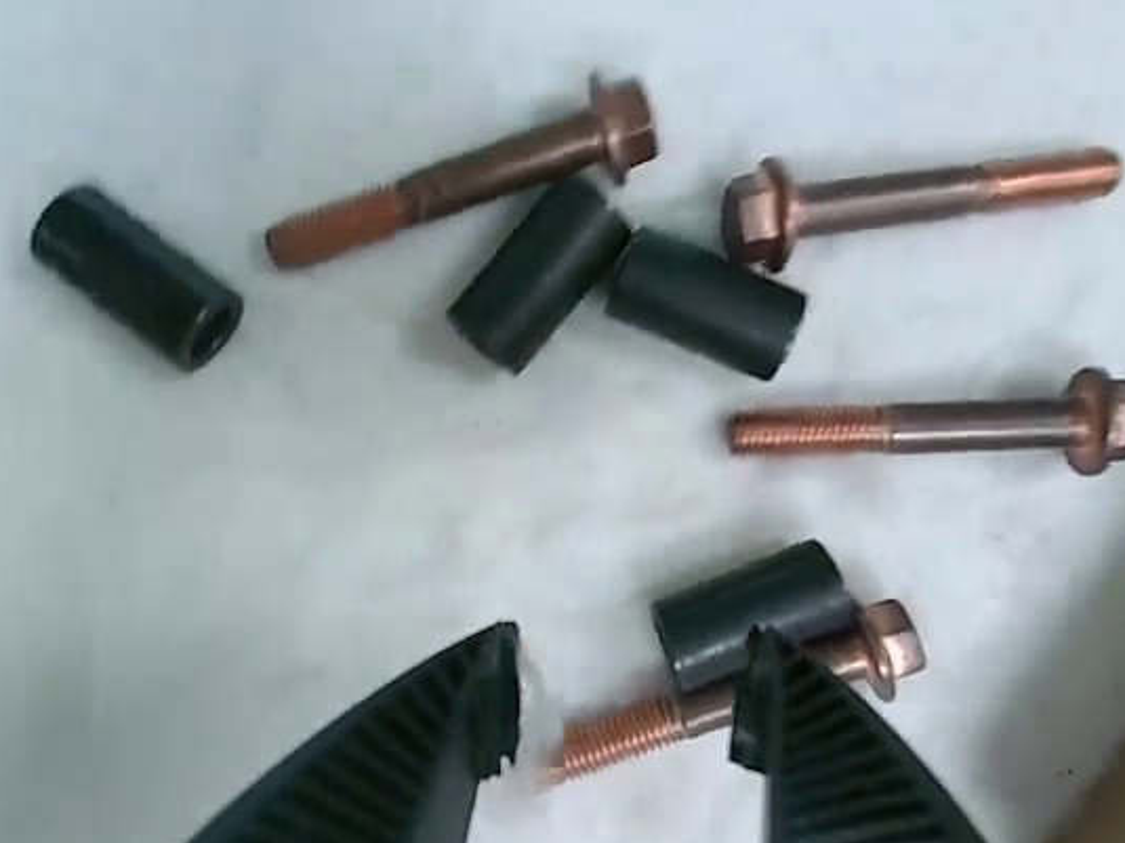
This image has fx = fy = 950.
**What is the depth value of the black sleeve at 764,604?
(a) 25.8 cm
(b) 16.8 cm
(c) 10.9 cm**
b

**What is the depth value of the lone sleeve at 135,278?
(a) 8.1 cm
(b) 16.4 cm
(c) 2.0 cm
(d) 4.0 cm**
b

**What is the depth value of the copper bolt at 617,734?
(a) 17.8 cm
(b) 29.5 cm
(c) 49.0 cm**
a

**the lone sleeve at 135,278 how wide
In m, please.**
0.016 m

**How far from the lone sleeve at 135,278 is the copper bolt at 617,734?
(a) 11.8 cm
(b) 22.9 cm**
a

